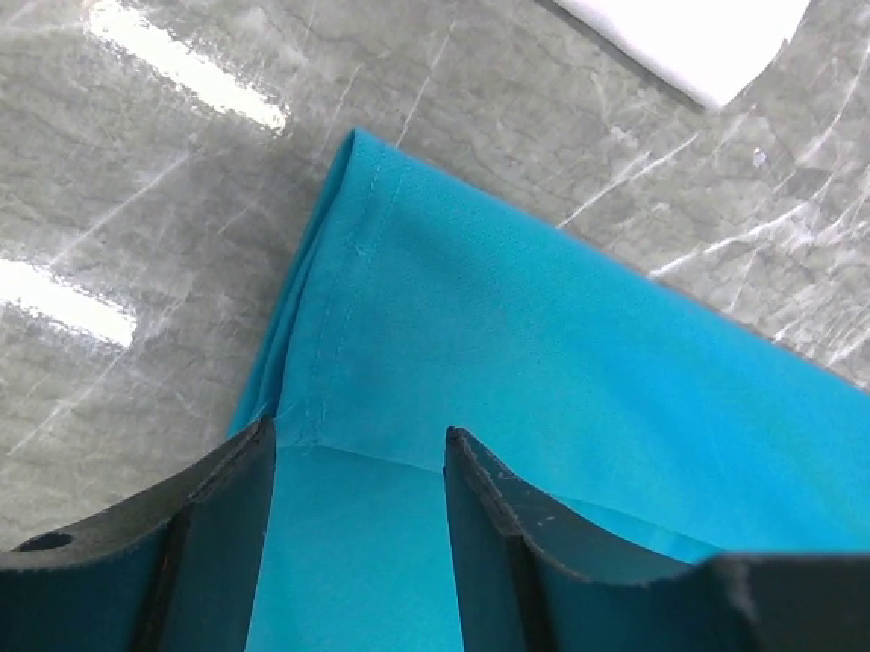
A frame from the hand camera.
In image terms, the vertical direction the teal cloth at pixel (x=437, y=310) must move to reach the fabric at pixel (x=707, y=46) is up.
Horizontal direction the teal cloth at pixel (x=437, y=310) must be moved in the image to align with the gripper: left.
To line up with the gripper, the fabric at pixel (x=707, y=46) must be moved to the left in this image.
